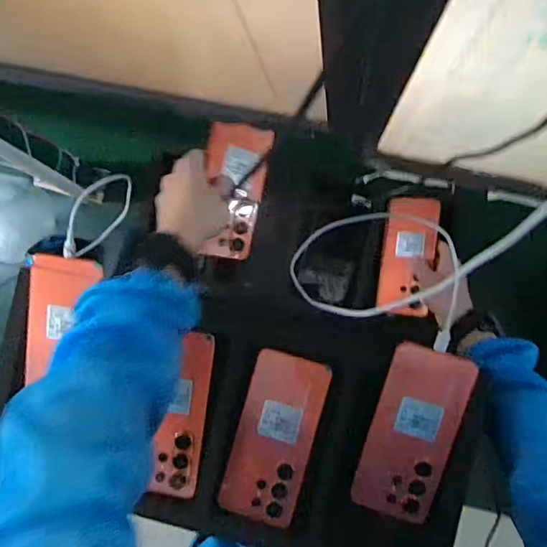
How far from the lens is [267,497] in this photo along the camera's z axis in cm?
48.1

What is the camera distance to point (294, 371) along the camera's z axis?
1.600 ft

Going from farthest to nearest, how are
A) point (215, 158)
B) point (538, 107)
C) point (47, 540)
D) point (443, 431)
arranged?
point (215, 158) → point (443, 431) → point (47, 540) → point (538, 107)

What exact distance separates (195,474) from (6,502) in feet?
0.739

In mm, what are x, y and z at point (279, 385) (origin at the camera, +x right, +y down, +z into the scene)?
(6, 113, 490)

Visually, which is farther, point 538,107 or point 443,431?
point 443,431

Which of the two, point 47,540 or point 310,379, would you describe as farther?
point 310,379

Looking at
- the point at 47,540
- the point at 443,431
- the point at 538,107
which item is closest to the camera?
the point at 538,107

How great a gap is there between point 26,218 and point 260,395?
0.551 meters

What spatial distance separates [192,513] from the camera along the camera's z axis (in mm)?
516

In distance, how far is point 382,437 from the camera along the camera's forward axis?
0.464 meters

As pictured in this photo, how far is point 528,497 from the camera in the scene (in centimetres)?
41.8

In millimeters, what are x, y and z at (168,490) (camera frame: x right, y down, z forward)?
(-106, 219, 489)

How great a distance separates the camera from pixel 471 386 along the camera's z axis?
442mm

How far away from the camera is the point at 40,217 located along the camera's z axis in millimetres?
818

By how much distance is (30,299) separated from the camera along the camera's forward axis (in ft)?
1.628

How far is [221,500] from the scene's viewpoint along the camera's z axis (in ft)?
1.596

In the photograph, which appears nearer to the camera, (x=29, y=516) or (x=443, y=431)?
(x=29, y=516)

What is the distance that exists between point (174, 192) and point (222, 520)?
0.345 metres

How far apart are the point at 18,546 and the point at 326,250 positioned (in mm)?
537

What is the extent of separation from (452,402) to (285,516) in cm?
19.8

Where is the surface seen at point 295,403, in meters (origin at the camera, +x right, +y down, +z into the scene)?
(0.022, 0.130, 0.489)

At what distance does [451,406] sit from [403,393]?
0.148ft
